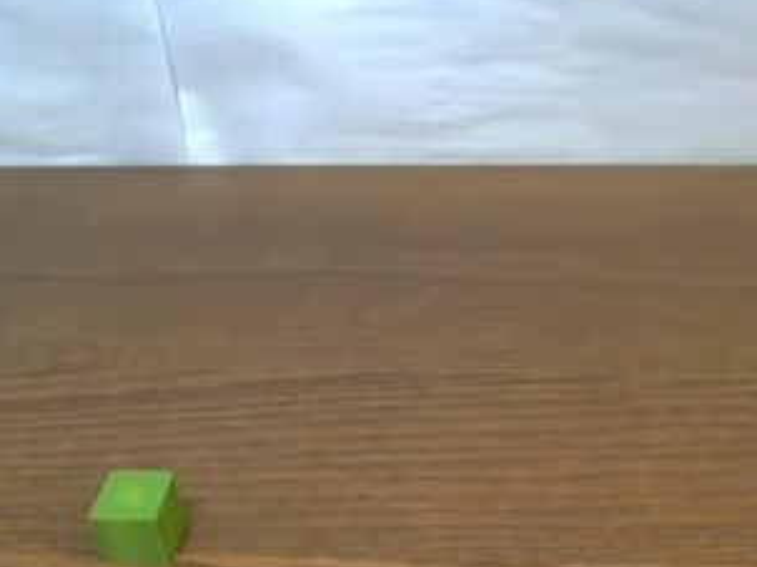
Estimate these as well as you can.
How far back from the lens is the small green plastic cube? A rough figure will do.
=> About 12 inches
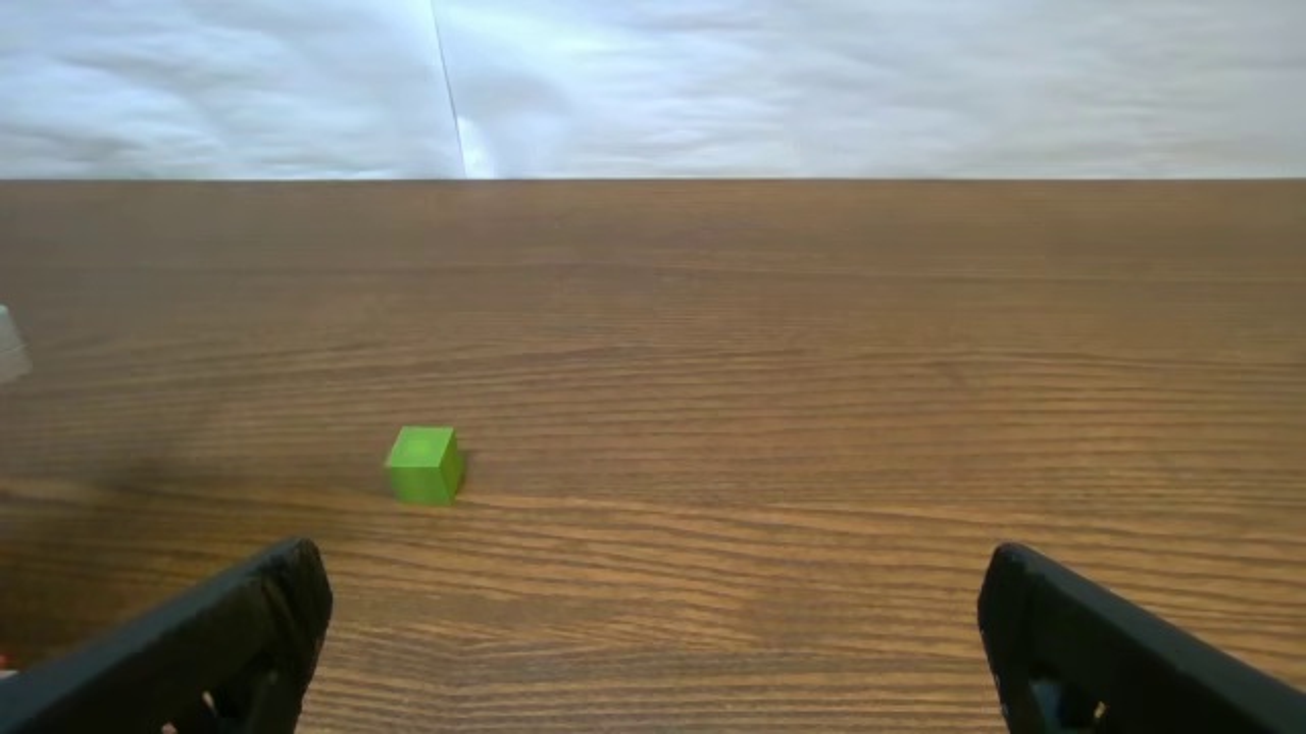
How far back from the lens is the small green plastic cube? A rough figure will do.
=> About 12 inches
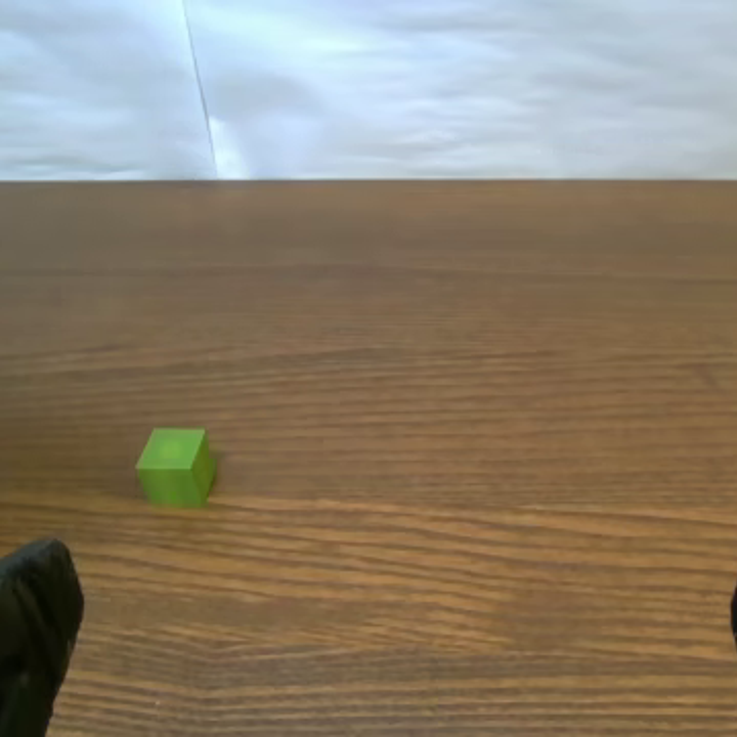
How far back from the lens is the small green plastic cube? A rough figure will do.
=> About 12 inches
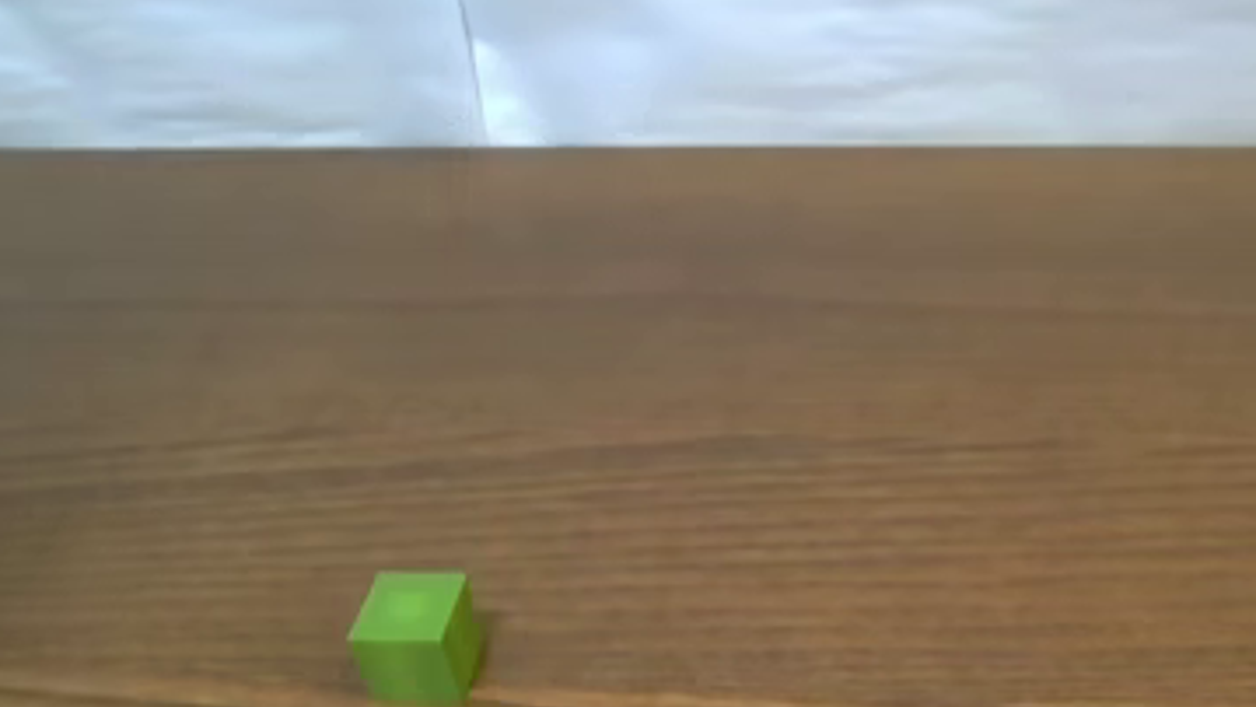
How far back from the lens is the small green plastic cube? A rough figure will do.
=> About 12 inches
